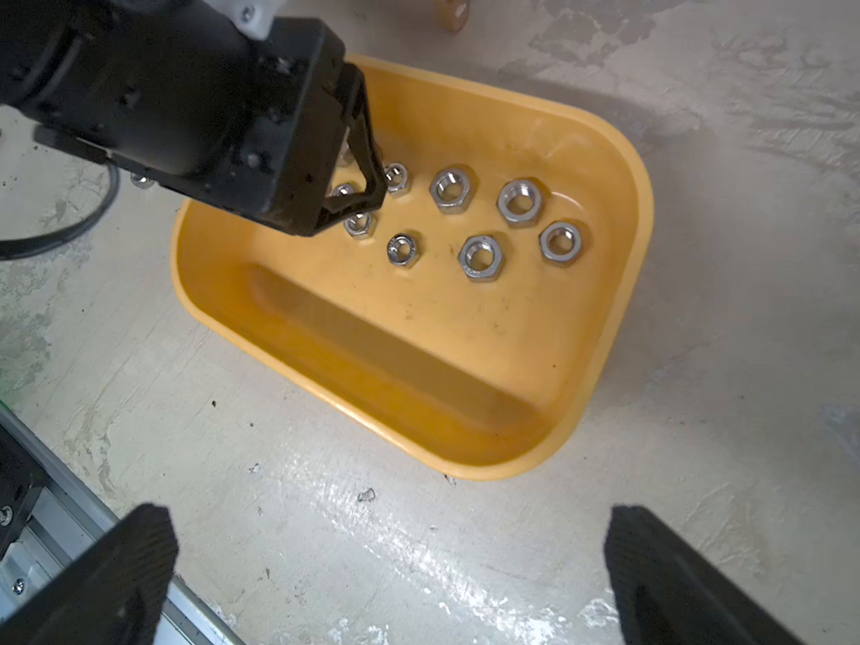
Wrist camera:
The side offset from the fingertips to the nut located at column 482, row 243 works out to 52 mm to the right.
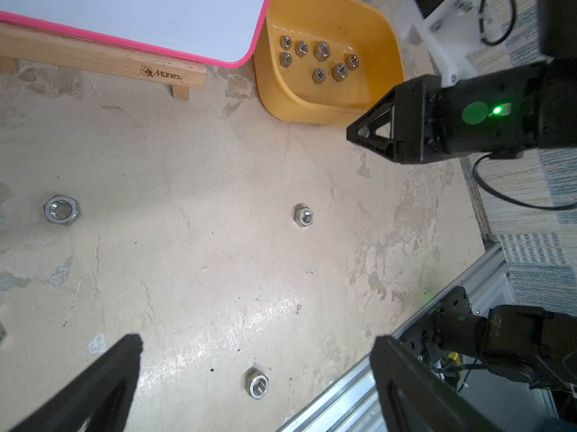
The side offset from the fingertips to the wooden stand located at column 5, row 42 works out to 187 mm to the left.
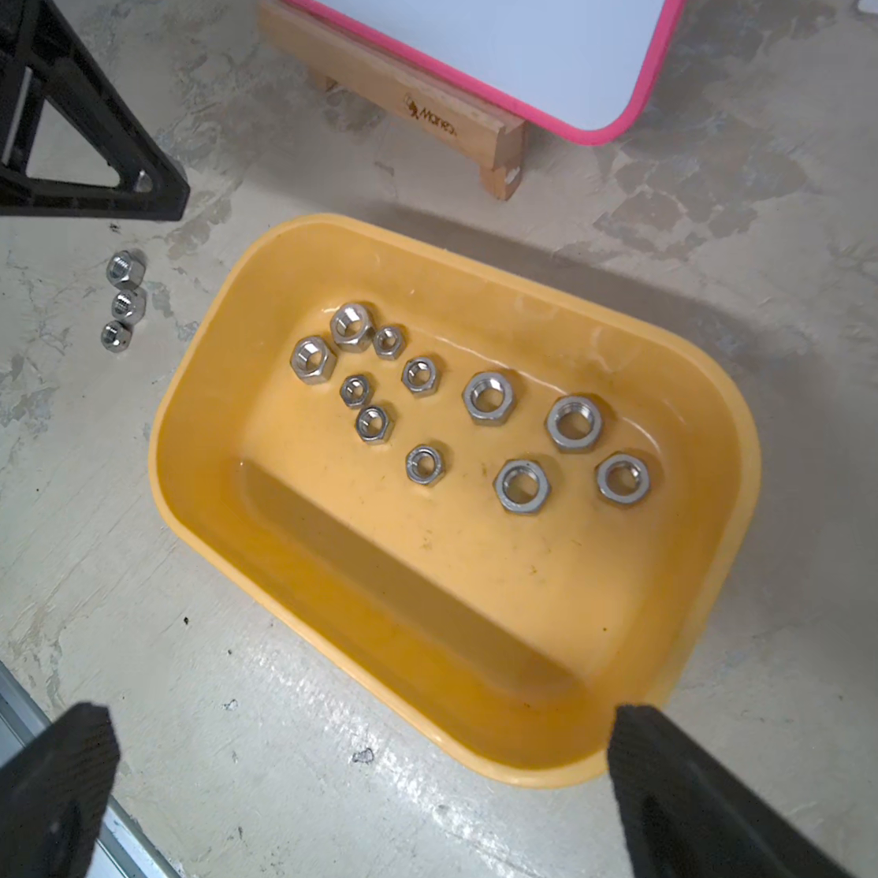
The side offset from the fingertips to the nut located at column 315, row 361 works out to 30 mm to the left.
